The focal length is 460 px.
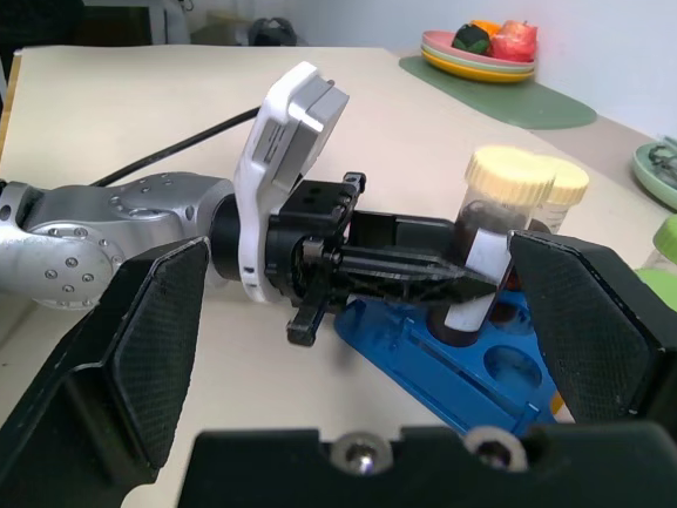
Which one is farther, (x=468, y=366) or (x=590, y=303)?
(x=468, y=366)

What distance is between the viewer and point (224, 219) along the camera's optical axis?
0.224 metres

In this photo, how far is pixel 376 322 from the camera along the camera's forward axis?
0.262 m

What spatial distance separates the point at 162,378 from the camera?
0.075 meters

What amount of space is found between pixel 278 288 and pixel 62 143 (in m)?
0.337

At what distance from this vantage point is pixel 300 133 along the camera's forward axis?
175 millimetres

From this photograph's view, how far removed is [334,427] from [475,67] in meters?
0.651

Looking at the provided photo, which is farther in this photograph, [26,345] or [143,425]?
[26,345]

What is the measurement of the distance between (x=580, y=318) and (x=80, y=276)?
0.699ft

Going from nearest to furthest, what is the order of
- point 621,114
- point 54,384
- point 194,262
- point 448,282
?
point 54,384
point 194,262
point 448,282
point 621,114

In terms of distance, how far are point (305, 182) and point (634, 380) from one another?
19.3 centimetres

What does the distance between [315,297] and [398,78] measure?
24.31 inches

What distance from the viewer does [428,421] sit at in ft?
0.807

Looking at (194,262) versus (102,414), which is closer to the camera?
(102,414)

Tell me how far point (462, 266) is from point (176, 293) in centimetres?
15.3

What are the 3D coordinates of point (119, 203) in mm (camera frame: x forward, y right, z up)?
(224, -108, 25)

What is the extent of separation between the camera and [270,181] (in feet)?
0.631

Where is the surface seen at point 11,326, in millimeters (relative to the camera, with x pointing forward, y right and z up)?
(254, -184, -41)

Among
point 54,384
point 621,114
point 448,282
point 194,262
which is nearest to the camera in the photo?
point 54,384

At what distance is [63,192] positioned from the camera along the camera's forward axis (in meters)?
0.231

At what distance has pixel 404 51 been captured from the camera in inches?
33.96

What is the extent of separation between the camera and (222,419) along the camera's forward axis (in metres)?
0.228

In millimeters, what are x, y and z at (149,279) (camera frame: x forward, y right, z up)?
(75, -31, -4)
